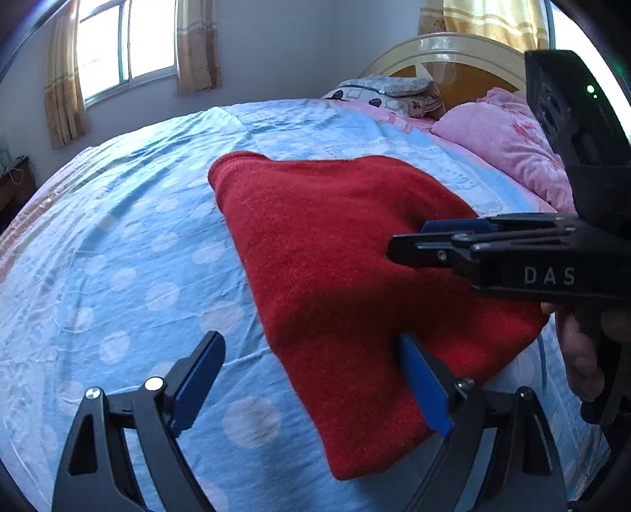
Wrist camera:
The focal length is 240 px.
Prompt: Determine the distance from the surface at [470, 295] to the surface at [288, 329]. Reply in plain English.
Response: Best guess: 111 mm.

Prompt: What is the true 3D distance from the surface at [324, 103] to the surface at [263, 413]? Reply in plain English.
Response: I'd say 1134 mm.

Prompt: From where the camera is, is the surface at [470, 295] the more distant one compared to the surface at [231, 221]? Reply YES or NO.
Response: NO

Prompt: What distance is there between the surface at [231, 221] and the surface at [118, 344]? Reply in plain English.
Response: ~125 mm

